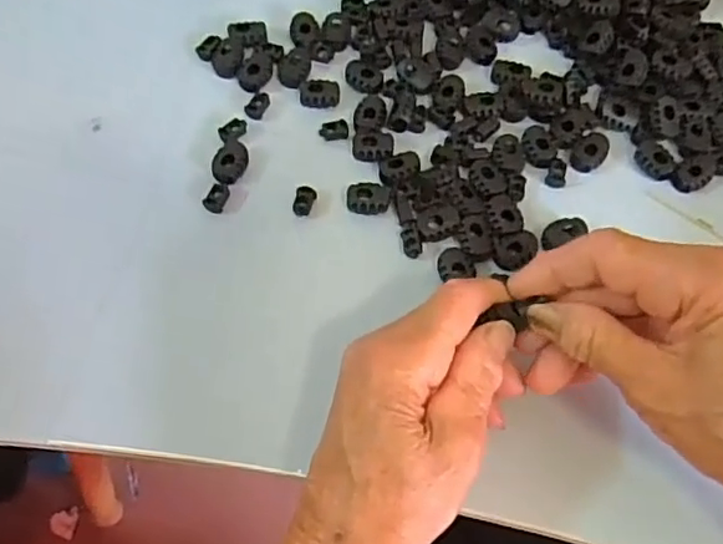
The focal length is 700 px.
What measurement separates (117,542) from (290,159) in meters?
0.798

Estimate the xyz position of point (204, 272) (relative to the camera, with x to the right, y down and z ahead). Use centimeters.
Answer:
(-7.6, 0.0, 34.0)

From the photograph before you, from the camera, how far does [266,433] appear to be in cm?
31.0

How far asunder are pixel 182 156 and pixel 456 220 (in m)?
0.144

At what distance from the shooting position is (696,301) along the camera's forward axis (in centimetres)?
23.6

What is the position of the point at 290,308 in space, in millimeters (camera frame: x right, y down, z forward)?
(-34, 17, 336)

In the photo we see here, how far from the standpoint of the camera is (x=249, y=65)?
38.0cm

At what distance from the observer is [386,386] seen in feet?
0.831

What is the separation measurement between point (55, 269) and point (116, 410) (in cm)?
8.0

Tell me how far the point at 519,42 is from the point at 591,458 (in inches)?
9.23

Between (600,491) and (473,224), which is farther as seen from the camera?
(473,224)

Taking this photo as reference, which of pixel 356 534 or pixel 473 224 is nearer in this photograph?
pixel 356 534

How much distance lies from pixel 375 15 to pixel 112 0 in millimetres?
153

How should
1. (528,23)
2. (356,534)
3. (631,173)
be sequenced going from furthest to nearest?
(528,23) → (631,173) → (356,534)

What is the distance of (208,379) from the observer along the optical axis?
321mm

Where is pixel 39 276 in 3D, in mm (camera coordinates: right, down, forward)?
(-155, 2, 342)

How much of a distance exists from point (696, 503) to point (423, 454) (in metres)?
0.132

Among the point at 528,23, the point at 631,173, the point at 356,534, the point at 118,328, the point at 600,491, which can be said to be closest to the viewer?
the point at 356,534

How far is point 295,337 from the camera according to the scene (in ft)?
1.082

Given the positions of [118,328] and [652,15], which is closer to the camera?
[118,328]

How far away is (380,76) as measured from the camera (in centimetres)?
38.2

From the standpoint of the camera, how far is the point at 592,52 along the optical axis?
15.06 inches

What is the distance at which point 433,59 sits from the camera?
38.8 cm
